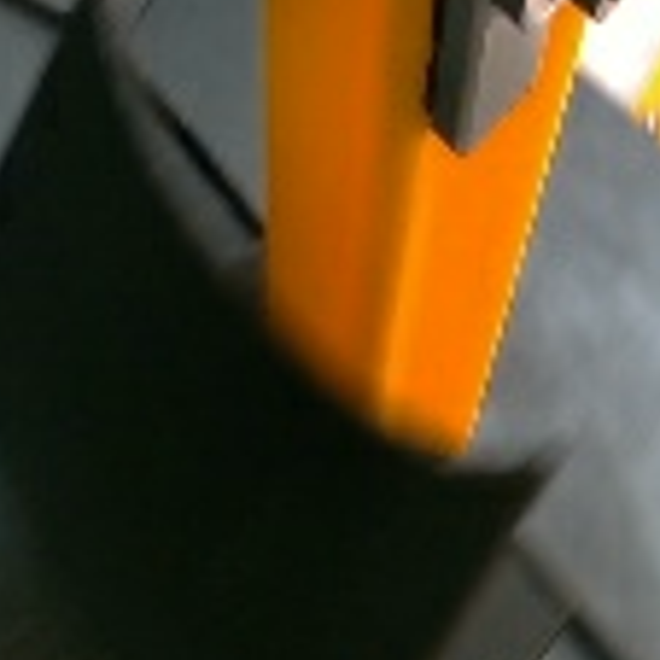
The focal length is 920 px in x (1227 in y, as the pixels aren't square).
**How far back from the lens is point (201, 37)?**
I'd estimate 491 millimeters.

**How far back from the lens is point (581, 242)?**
I'd estimate 437 millimeters.

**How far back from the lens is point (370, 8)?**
I'd estimate 127 millimeters.

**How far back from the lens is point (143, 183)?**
I'd estimate 173 millimeters.

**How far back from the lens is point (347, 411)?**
I'd estimate 149 millimeters.

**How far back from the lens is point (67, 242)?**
I'd estimate 182 millimeters.

